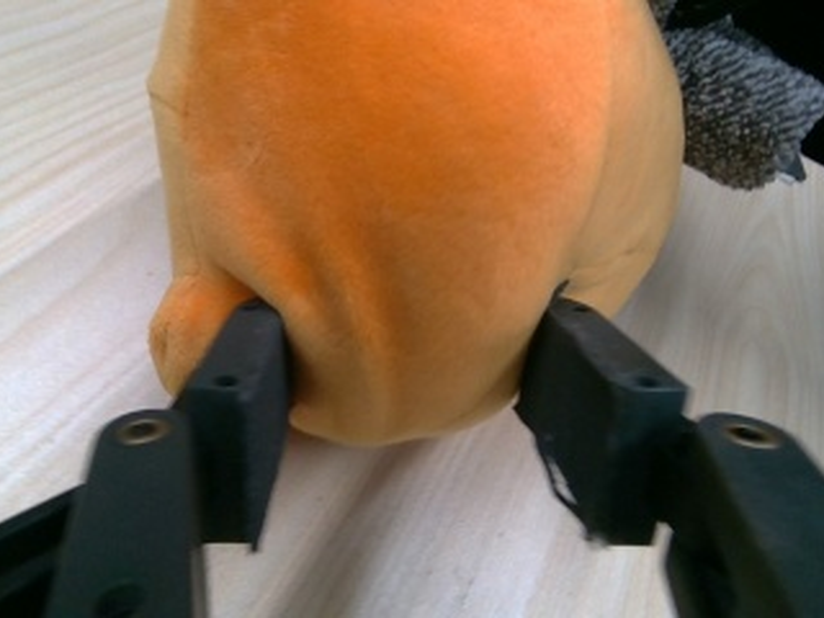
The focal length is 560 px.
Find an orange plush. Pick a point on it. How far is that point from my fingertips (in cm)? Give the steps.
Where the fingertips would meet: pixel (408, 346), depth ≈ 11.4 cm
Orange plush: pixel (423, 148), depth ≈ 7.5 cm
Ahead = object depth - fingertip depth = 7.5 - 11.4 = -3.9 cm
Right of the fingertips ≈ -0.1 cm
Down from the fingertips ≈ -2.9 cm
Distance = √(ahead² + right² + down²) = √((-3.9)² + (-0.1)² + (-2.9)²) = 4.9 cm
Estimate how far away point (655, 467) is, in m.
0.072
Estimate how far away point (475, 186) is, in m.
0.075
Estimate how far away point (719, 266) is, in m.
0.242
